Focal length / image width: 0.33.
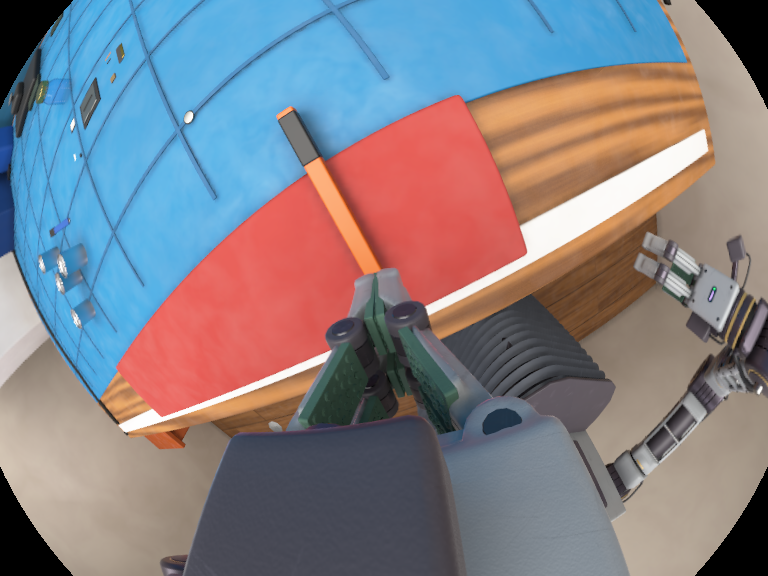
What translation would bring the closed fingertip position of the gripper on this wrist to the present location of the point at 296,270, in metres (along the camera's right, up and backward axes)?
(-0.088, 0.036, -0.103)

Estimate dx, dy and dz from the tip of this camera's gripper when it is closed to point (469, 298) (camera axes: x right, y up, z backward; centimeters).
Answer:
(9.0, 0.8, -13.2)

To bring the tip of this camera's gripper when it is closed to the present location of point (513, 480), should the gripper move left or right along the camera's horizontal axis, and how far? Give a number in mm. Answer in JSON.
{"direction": "right", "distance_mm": 18}

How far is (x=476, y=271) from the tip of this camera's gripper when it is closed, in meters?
0.140

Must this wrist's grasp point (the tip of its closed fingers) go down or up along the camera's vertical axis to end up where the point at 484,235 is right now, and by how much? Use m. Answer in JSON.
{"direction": "up", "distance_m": 0.069}

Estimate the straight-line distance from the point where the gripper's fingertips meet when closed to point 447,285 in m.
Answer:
0.127

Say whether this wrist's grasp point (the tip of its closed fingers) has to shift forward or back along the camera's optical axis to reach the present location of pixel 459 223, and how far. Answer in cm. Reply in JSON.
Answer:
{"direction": "forward", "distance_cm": 8.4}

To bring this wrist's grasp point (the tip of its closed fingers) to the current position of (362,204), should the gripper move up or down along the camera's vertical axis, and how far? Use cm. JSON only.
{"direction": "up", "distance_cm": 9.2}

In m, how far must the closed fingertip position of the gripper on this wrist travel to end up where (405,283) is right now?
0.113

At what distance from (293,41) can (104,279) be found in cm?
46.3

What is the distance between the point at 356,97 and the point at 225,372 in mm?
373

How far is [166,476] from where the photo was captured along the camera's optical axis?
1011mm

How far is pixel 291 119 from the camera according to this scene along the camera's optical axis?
166 millimetres

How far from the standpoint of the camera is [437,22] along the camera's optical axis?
0.456 feet

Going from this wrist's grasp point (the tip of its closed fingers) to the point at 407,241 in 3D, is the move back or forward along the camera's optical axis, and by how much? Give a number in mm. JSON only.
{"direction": "forward", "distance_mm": 92}

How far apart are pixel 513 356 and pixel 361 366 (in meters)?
0.446

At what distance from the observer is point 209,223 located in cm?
22.2

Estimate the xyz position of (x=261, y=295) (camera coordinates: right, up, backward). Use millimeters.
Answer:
(-130, -8, -250)

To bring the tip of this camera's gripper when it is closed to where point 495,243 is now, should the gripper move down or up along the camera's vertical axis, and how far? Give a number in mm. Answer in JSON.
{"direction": "up", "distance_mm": 62}

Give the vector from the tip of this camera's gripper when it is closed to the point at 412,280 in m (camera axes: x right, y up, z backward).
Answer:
(0.024, 0.027, -0.108)
